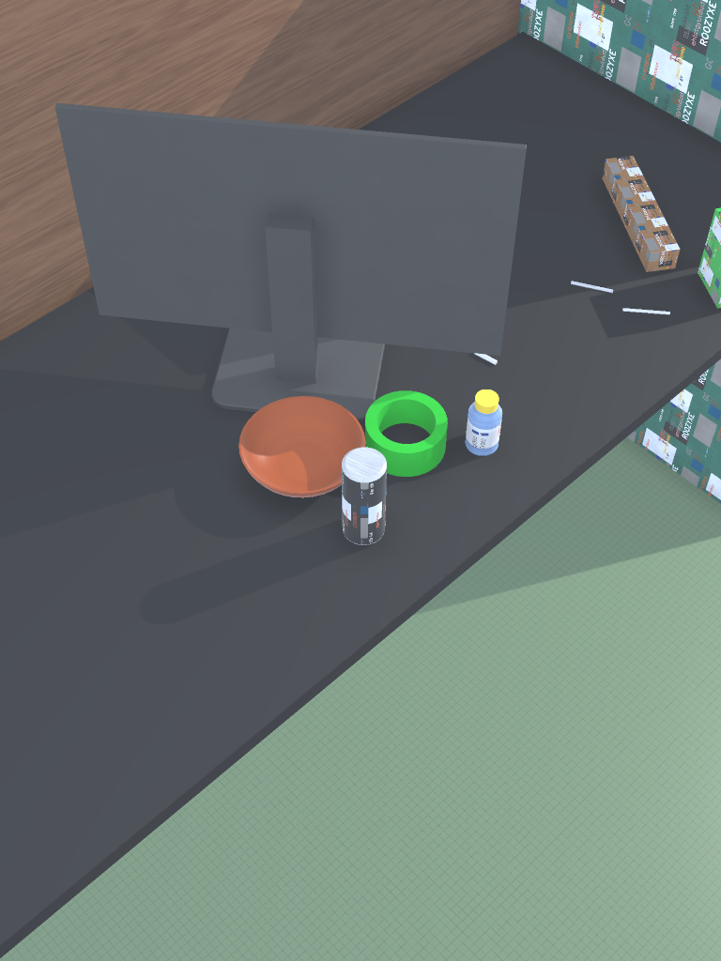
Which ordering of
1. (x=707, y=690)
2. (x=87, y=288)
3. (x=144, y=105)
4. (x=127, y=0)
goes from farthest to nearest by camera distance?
(x=707, y=690) → (x=87, y=288) → (x=144, y=105) → (x=127, y=0)

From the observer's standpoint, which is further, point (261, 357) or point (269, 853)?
point (269, 853)

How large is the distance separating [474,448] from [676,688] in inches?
35.15

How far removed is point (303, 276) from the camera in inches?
64.21

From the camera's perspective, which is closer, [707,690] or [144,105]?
[144,105]

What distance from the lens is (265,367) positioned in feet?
5.914

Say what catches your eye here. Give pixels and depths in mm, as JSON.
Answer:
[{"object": "monitor", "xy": [296, 242], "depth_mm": 1589}]

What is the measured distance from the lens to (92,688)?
1.507 meters

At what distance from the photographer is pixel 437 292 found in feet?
5.437

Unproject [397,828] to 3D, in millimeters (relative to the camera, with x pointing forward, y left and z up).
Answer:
(2214, -62, -584)

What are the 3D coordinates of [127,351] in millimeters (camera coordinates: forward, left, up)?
(1834, 325, 180)

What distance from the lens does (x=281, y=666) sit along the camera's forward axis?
152.5 centimetres

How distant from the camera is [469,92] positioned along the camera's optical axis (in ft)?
7.228

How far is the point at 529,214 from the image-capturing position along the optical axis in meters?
2.014

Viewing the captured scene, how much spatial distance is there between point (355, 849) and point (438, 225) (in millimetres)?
1112

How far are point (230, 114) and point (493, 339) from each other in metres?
0.552

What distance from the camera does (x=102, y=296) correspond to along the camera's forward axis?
1746mm

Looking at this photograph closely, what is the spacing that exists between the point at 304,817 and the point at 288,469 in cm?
78.5
